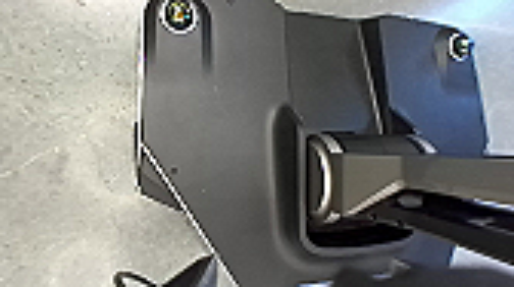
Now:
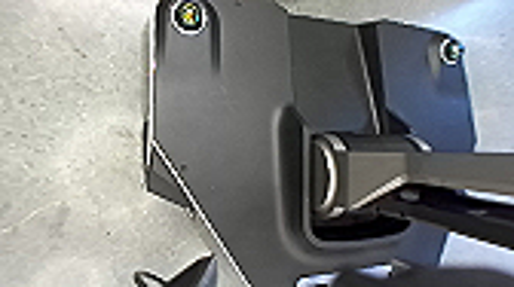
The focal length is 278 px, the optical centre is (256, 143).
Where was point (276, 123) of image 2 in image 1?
[271, 124]
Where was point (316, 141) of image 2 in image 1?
[312, 144]
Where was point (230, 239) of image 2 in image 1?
[222, 245]
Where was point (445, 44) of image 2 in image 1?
[453, 38]
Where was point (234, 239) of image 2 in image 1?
[225, 245]
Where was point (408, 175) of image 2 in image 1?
[404, 181]
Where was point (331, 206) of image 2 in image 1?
[327, 211]
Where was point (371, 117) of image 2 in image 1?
[374, 116]
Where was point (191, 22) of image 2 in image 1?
[181, 22]
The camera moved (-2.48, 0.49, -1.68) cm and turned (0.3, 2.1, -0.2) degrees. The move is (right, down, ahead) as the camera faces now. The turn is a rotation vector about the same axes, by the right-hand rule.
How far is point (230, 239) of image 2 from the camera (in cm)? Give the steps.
Match in image 1: (222, 245)
Lens distortion: small
Without the rotation = (222, 245) rotated by (-0.3, -2.1, 0.2) degrees = (211, 247)
Shift in x = 211 - 230 = -19 px
Pixels from centre = 211 - 256 = -45 px
Depth = (focal length × move right - pixels from centre × move ahead) / shift = (278 × (-2.48) - (-45) × (-1.68)) / (-19) = (-689.44 - 75.6) / (-19) = -765.04 / (-19) = 40.3 cm
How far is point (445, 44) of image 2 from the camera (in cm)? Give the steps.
Match in image 1: (453, 38)
Lens distortion: small
Without the rotation = (453, 38) rotated by (-0.3, -2.1, 0.2) degrees = (438, 43)
Shift in x = 438 - 445 = -7 px, too small to triangulate
Estimated depth ≈ 58.3 cm
